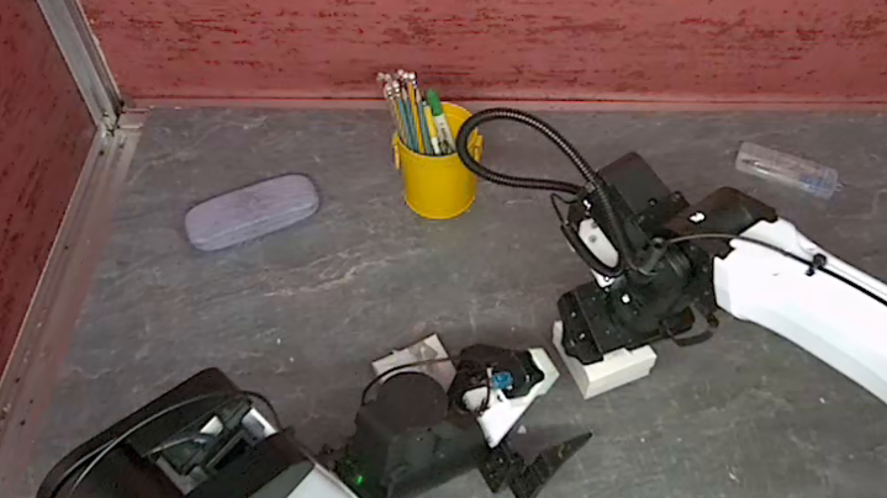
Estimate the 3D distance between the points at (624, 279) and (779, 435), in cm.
31.6
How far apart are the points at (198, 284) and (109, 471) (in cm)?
57.9
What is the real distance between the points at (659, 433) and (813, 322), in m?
0.408
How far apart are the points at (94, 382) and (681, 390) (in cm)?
63.7
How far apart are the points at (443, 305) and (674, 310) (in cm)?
36.9
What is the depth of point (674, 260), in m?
0.636
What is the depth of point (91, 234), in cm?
113.4
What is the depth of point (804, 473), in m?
0.913
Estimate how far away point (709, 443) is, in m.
0.931
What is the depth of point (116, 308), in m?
1.035
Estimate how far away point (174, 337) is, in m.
1.007
